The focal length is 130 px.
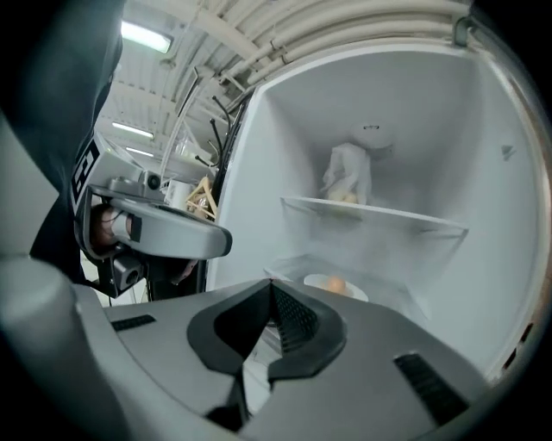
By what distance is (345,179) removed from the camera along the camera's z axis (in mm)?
337

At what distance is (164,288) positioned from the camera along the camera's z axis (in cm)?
70.3

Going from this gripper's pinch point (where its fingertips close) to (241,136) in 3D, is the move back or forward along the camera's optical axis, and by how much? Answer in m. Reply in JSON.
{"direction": "forward", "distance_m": 0.135}

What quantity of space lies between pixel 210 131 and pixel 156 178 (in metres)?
1.487

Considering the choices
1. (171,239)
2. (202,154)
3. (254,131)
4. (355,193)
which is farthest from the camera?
(202,154)

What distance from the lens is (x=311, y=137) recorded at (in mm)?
356

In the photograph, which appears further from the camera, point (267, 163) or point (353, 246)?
point (353, 246)

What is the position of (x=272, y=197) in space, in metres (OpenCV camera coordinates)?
(-0.009, -0.051, 0.325)

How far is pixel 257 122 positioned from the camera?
0.811 ft

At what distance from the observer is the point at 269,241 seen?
347 millimetres

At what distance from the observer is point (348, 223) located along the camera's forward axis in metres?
0.476

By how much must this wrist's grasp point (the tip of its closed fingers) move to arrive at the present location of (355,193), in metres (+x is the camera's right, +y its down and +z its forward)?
(0.233, -0.122, 0.225)

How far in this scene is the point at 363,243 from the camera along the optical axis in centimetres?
43.3

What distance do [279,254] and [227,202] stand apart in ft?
0.753

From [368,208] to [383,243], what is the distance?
30.2 cm

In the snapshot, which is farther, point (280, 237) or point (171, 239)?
point (280, 237)

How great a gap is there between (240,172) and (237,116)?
1.984ft

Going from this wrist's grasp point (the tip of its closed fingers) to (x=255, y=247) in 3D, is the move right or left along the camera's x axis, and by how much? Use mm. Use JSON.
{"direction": "left", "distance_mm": 42}

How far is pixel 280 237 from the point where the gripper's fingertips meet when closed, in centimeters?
27.7

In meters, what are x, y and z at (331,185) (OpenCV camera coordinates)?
(0.176, -0.101, 0.386)

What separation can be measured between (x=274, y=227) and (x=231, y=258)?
0.141 meters

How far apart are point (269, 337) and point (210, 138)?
1.791 metres

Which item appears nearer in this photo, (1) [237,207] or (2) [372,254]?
(1) [237,207]

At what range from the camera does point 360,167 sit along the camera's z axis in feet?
0.990

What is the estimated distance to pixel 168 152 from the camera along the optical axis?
0.678 m

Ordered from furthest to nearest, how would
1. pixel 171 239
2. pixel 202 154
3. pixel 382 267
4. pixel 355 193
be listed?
pixel 202 154
pixel 382 267
pixel 355 193
pixel 171 239

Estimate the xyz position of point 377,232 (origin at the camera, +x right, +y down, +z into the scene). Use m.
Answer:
(0.373, 0.056, 0.407)
